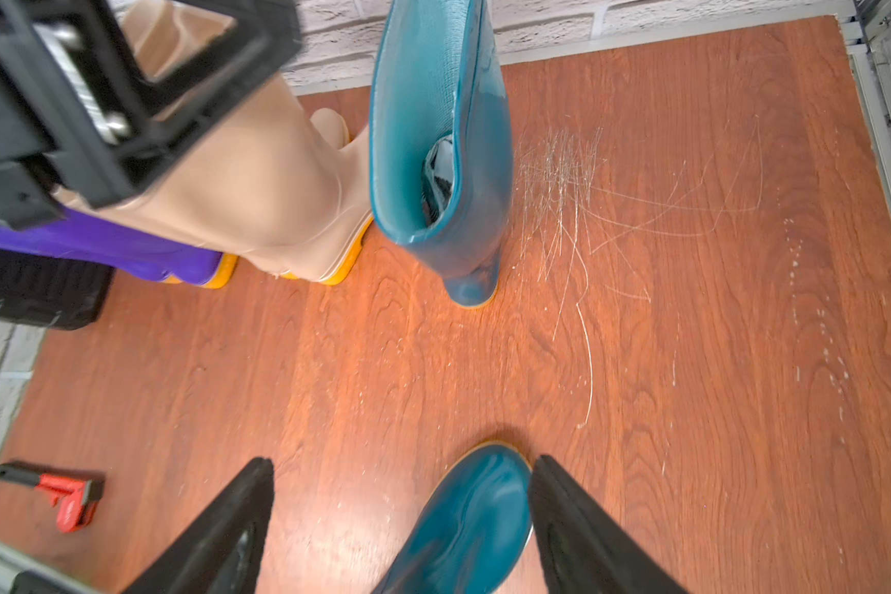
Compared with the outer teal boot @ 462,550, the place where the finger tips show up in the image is higher.
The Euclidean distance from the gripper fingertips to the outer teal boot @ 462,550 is 0.273 m.
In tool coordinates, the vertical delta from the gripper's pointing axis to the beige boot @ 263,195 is 0.016 m up.
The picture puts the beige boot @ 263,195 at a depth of 0.300 m.
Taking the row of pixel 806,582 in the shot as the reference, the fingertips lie above it.
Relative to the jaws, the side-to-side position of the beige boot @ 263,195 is 0.122 m left.
